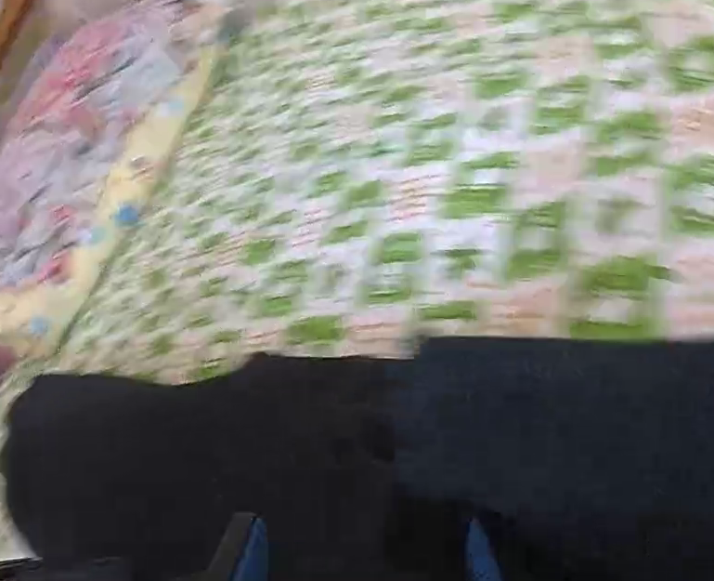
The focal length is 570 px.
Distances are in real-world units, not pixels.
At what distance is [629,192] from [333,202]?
196 mm

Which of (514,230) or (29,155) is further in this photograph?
(29,155)

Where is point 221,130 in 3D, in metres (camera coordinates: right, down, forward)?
(-0.151, -0.184, 0.617)

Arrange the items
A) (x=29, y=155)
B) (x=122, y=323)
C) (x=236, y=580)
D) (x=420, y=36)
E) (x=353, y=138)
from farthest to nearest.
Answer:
(x=29, y=155), (x=122, y=323), (x=420, y=36), (x=353, y=138), (x=236, y=580)

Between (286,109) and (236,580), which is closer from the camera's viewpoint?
(236,580)

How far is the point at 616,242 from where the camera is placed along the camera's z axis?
200 millimetres

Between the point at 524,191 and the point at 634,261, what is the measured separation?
82 mm

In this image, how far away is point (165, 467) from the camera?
0.795 feet

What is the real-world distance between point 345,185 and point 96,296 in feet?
1.179

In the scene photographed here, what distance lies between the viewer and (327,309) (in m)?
0.302

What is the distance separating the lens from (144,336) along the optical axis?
0.434m

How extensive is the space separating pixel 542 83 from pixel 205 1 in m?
0.507

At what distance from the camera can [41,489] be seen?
0.977 feet

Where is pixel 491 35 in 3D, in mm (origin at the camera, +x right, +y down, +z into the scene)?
(94, -186, 375)

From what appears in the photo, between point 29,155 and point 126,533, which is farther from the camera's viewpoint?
point 29,155

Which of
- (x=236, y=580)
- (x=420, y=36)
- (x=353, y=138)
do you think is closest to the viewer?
(x=236, y=580)

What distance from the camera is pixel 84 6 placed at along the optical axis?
2.422 ft

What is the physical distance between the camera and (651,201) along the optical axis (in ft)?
0.654

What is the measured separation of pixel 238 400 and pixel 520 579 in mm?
176

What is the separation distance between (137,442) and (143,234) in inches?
14.59

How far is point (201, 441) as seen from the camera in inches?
9.34

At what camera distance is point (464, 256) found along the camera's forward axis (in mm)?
261

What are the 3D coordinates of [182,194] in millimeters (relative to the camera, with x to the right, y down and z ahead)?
(-177, -102, 562)
